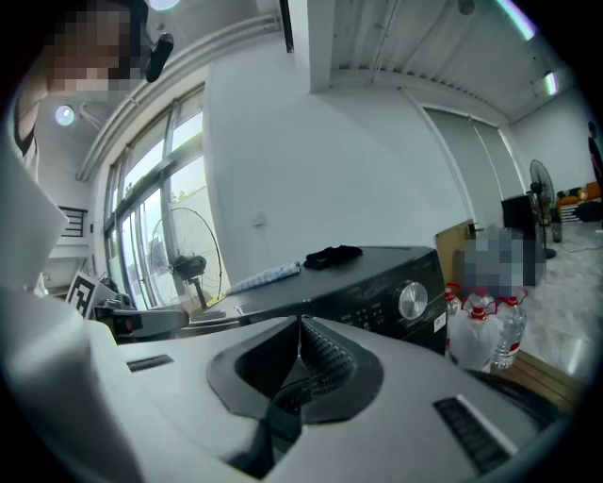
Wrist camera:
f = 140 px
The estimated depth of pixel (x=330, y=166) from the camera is 39 in.
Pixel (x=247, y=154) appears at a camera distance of 41 in.
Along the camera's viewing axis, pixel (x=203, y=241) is 42 in out.
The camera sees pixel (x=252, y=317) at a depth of 9 in.
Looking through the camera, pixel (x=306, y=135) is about 40 in away.
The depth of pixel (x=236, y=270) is 41 in.
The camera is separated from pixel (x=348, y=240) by 39 in.
